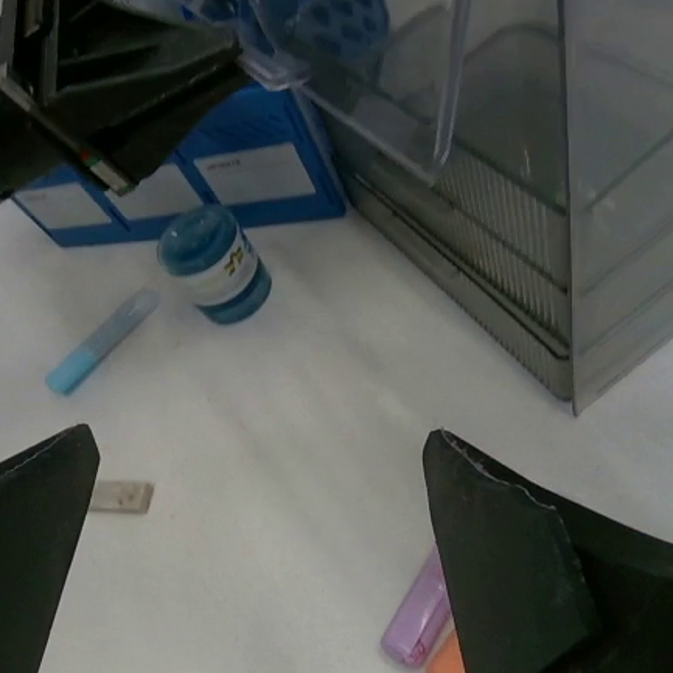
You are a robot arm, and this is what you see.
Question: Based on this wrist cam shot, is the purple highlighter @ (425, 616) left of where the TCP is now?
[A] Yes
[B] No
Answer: [B] No

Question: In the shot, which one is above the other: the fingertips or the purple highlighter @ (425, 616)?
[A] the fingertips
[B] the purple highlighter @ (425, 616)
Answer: [A] the fingertips

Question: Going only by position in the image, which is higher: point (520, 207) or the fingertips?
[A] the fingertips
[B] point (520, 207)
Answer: [B] point (520, 207)

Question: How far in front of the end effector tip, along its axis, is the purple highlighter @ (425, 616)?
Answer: 0.7 inches.

